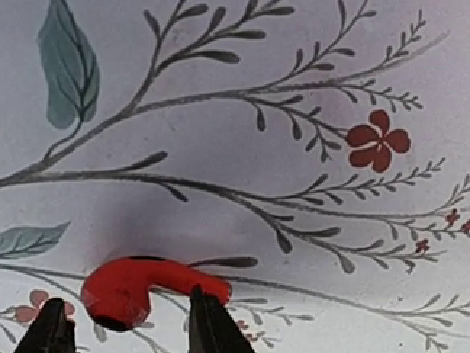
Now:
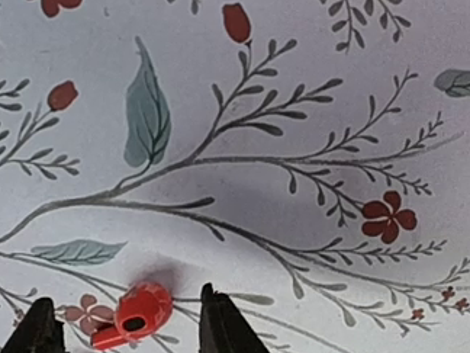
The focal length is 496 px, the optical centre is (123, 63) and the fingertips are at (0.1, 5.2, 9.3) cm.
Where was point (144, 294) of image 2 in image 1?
[106, 279]
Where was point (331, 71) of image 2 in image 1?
out of view
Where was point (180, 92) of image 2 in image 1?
[105, 26]
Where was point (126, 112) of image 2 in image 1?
[42, 63]
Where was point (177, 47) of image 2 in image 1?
out of view
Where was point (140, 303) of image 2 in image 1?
[100, 293]
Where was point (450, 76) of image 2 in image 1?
out of view
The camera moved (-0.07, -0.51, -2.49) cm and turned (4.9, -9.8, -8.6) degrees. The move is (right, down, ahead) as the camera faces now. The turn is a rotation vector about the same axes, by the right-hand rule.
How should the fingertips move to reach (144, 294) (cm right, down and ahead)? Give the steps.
Match in image 1: (106, 279)
Lens distortion: too large to triangulate
Depth ≈ 12.0 cm
Right of the camera ≈ 0.5 cm
Down from the camera ≈ 6.0 cm
Offset = (right, down, depth) - fingertips = (0.5, 6.0, 12.0) - (0.1, 5.2, 9.3) = (0.4, 0.8, 2.7) cm
Would closing now pinch that exact spot? no
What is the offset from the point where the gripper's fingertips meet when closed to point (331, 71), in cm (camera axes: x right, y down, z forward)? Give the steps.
Match in image 1: out of view, so can't triangulate
Depth ≈ 11.0 cm
Right of the camera ≈ 4.9 cm
Down from the camera ≈ 0.2 cm
Offset = (right, down, depth) - fingertips = (4.9, 0.2, 11.0) - (0.1, 5.2, 9.3) = (4.8, -5.0, 1.7) cm
Would closing now pinch that exact spot? no
